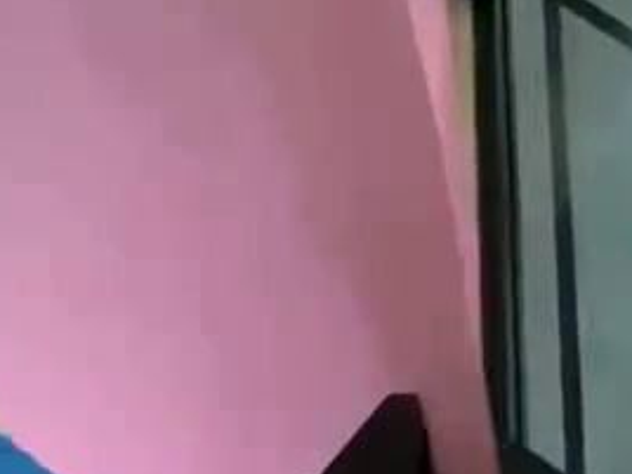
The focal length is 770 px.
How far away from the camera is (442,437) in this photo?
8.7 centimetres

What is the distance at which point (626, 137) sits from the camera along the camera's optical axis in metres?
2.06

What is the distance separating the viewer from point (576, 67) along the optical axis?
6.507 ft

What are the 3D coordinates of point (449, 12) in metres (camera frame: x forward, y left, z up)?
(0.543, -0.093, 0.154)

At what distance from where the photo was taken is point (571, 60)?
1.98 m

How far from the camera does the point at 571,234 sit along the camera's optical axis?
1829 millimetres

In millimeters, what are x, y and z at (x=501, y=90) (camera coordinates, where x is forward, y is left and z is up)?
(536, -128, 100)

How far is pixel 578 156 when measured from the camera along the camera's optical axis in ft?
6.28

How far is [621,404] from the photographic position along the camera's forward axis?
1.81 m

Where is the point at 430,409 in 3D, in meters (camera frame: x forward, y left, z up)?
(0.094, -0.014, -0.022)

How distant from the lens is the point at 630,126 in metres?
2.08

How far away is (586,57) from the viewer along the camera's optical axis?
2.02 m

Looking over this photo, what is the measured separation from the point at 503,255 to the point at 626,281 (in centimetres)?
156.3
